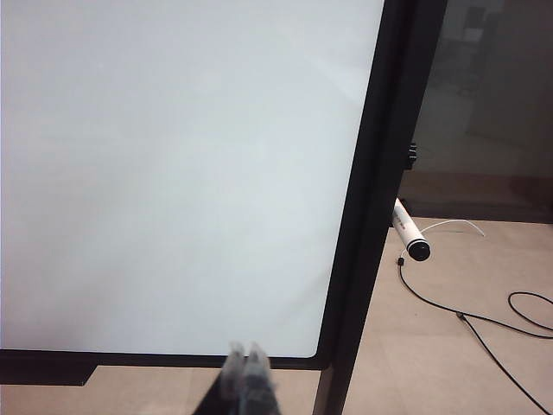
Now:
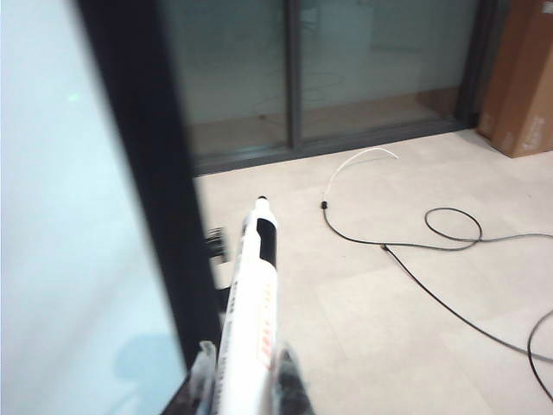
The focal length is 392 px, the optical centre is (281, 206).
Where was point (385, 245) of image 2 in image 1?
[462, 315]
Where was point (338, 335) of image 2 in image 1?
[400, 388]
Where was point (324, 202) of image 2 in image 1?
[401, 259]
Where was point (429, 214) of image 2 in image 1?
[513, 296]
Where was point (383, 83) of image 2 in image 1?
[480, 159]
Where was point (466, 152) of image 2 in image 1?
out of view
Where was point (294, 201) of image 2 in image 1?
hidden
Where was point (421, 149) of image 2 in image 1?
[510, 232]
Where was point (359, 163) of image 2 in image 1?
[441, 232]
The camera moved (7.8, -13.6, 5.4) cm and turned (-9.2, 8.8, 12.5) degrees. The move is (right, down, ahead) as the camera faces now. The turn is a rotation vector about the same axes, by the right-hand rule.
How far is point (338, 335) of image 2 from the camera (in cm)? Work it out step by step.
Match in image 1: (400, 388)
Lens distortion: small
Without the rotation = (400, 388) rotated by (9.2, -8.8, -12.5) degrees = (359, 291)
Parallax in y = 291 - 335 = -44 px
Pixels from centre = 291 - 206 = 85 px
Depth = (focal length * move down - pixels from centre * move ahead) / parallax = (392 * (-13.6) - 85 * 5.4) / (-44) = (-5331.2 - 459) / (-44) = -5790.2 / (-44) = 131.6 cm
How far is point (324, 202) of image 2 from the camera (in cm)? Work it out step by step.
Match in image 1: (401, 259)
Lens distortion: small
Without the rotation = (401, 259) rotated by (9.2, -8.8, -12.5) degrees = (339, 176)
Parallax in y = 176 - 202 = -26 px
Pixels from centre = 176 - 206 = -30 px
Depth = (focal length * move down - pixels from centre * move ahead) / parallax = (392 * (-13.6) - (-30) * 5.4) / (-26) = (-5331.2 - (-162)) / (-26) = -5169.2 / (-26) = 198.8 cm
